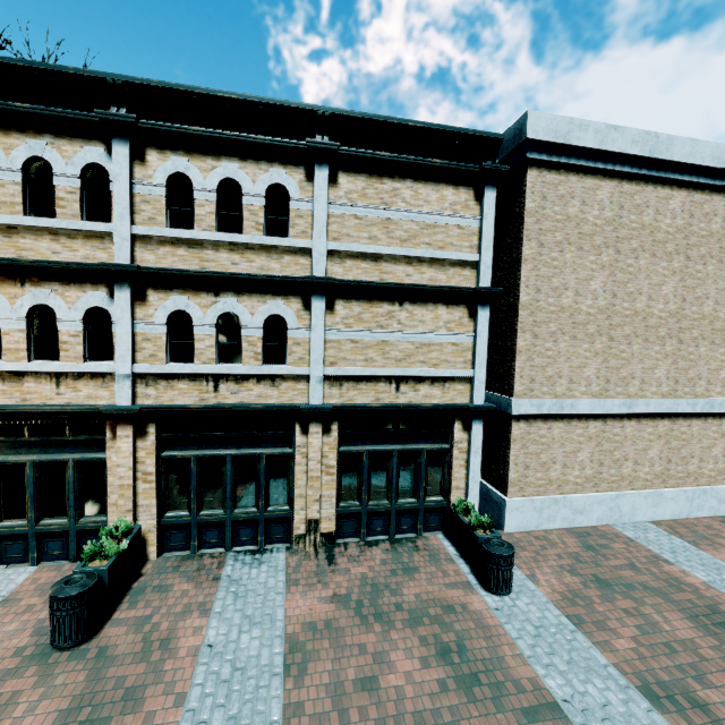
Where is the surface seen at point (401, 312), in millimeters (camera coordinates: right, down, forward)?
(925, -1193, 8578)

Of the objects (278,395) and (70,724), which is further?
(278,395)

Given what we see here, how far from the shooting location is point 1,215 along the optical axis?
22.5 ft

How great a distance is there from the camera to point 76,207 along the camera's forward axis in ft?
23.4

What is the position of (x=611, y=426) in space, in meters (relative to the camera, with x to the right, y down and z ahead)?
(6.87, 1.77, 10.02)

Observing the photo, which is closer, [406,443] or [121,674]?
[121,674]

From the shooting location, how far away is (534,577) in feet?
25.3

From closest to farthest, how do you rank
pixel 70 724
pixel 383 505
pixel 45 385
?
pixel 70 724
pixel 45 385
pixel 383 505

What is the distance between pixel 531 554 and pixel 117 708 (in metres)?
8.13

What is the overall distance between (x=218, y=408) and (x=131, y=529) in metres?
3.03

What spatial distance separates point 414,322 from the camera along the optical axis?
8.66m

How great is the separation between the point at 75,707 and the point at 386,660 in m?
4.24

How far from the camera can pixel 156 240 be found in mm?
7461

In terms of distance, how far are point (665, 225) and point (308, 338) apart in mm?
10135

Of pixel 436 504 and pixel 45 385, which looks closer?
pixel 45 385

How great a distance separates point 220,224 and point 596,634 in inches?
416

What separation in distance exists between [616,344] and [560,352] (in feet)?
5.77

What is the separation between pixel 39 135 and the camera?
6.94 meters

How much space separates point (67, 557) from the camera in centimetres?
774

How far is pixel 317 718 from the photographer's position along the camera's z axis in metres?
4.72

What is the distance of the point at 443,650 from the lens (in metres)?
5.82

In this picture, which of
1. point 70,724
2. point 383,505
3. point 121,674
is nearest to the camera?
point 70,724

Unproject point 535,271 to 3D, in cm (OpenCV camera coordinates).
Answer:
(439, -232, 922)
